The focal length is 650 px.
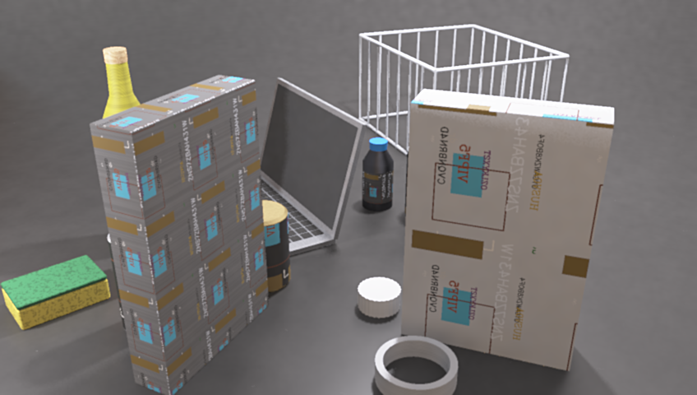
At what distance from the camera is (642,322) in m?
0.839

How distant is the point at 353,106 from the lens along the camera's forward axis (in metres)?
1.673

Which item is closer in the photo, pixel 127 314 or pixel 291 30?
pixel 127 314

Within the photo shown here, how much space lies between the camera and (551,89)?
5.964ft

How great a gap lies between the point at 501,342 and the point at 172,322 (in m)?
0.377

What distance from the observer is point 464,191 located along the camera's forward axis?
708mm

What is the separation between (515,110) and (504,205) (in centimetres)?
10.3

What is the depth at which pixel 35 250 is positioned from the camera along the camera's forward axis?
3.299ft

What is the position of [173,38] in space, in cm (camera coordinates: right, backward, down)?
(-65.2, -244.0, -59.3)

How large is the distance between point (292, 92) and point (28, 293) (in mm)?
538

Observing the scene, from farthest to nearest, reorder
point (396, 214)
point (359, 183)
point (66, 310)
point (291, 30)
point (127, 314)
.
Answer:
point (291, 30), point (359, 183), point (396, 214), point (66, 310), point (127, 314)

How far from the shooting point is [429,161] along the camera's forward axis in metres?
0.709

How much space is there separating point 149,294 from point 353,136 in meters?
0.428

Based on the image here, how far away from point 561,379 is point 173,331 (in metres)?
0.435

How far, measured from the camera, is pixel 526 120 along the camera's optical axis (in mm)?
654

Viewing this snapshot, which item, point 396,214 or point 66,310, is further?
point 396,214

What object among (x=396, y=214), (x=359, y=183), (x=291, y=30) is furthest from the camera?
(x=291, y=30)

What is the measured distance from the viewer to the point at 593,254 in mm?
994

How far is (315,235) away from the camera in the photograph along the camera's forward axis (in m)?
1.022

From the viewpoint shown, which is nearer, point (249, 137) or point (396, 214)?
point (249, 137)

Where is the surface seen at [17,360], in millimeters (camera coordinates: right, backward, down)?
(-390, -770, 192)

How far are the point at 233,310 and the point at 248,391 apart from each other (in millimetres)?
109

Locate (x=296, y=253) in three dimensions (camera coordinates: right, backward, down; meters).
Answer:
(-0.079, -0.991, 0.084)
